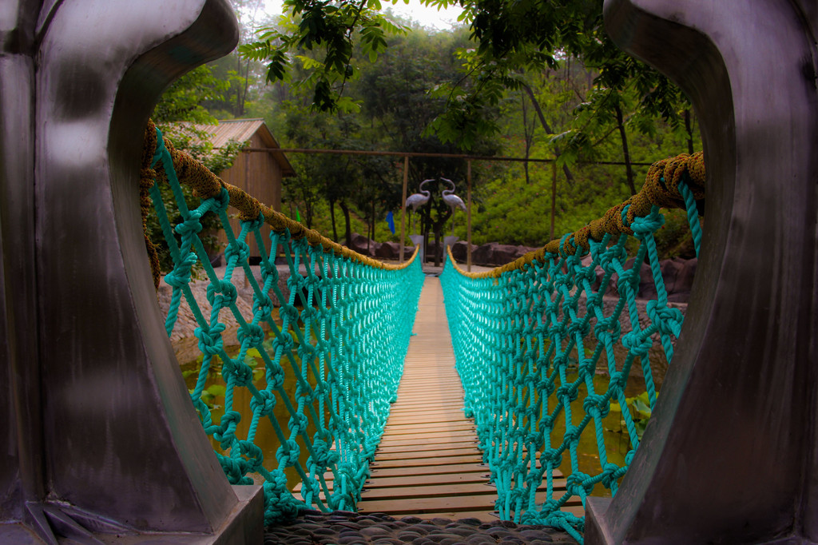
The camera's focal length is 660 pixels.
1. distance camera the wooden plank at pixel [428, 504]
(Unit: m) Just the number.
2.51
2. camera to the spot at pixel [738, 47] distance pls
(Unit: m) Just the number.
1.24
3. What distance is the spot at pixel [783, 338] from the camera at, in m? Just the number.
1.24
4. What distance is the spot at pixel [54, 368] from the camera at, in m? Just the number.
1.29
5. How far into the scene is the spot at pixel [119, 47], counting from the camera, in m? Just the number.
1.29
